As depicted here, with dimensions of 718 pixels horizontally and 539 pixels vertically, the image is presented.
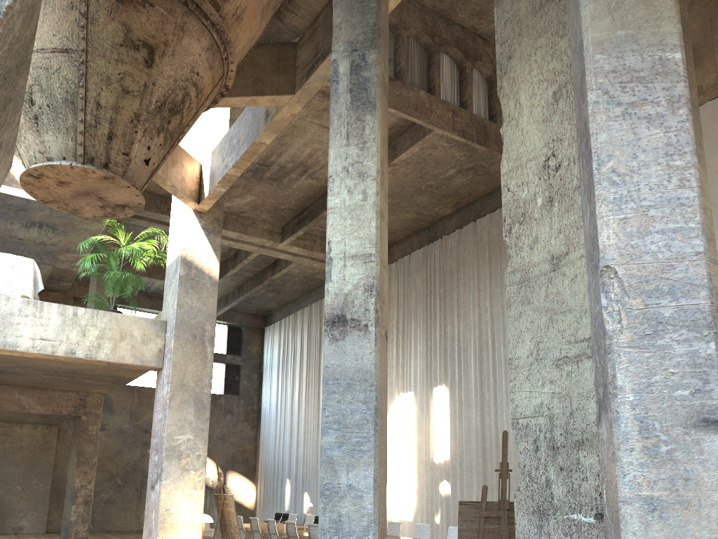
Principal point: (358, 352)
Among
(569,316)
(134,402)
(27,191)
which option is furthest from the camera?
(134,402)

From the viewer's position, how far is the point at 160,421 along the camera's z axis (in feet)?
28.5

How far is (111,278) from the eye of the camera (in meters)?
9.49

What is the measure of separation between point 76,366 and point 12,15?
11.2 metres

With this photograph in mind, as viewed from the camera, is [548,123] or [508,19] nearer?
[548,123]

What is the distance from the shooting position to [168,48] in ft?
13.9

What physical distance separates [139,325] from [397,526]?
21.2 feet

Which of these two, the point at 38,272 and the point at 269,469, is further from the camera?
the point at 269,469

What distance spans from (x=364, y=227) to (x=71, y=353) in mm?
6155

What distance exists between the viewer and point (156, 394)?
358 inches

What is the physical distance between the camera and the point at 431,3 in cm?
1286

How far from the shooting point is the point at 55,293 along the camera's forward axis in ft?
76.7

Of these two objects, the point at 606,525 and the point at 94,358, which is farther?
the point at 94,358

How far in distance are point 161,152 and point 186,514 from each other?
5.39 meters

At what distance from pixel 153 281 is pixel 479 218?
1329 centimetres

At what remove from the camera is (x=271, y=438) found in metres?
25.5

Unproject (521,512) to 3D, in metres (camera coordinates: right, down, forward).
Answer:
(0.83, 0.82, 3.15)

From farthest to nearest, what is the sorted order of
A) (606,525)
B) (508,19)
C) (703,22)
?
(703,22)
(508,19)
(606,525)

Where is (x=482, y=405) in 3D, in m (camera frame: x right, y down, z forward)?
(3.05, 1.30, 15.27)

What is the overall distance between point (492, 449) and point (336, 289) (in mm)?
12014

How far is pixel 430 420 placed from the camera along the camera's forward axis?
16867mm

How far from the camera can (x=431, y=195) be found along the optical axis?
16501 millimetres

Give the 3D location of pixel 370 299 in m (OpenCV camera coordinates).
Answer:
(0.07, -0.31, 3.55)
